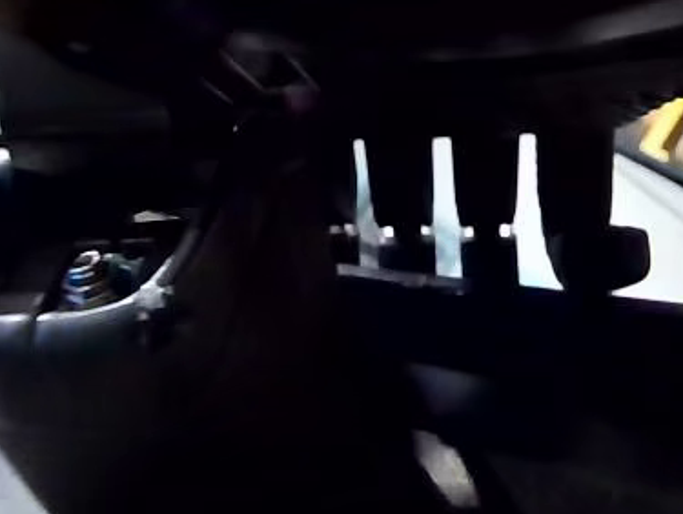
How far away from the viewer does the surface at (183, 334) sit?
6.8cm.
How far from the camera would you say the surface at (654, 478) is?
Maybe 10.9cm.
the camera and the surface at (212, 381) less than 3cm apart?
nope
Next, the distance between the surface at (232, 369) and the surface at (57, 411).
Estimated: 2.0cm.
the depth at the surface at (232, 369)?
Close to 7.5cm.
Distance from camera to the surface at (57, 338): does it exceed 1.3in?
yep
